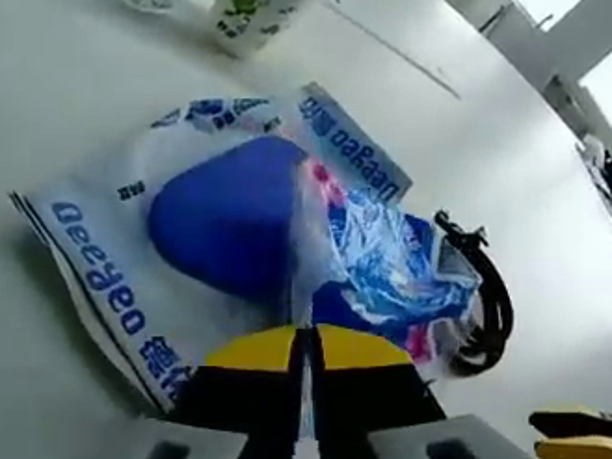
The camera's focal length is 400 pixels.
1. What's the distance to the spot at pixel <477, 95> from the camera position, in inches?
23.0 in
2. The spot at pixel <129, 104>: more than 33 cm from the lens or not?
No
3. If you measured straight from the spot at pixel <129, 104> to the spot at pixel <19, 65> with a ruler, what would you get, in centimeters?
6.8 cm
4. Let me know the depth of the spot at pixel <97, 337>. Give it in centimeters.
11.7 cm
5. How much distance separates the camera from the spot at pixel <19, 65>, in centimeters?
15.2 cm
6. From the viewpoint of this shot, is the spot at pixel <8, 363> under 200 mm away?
Yes
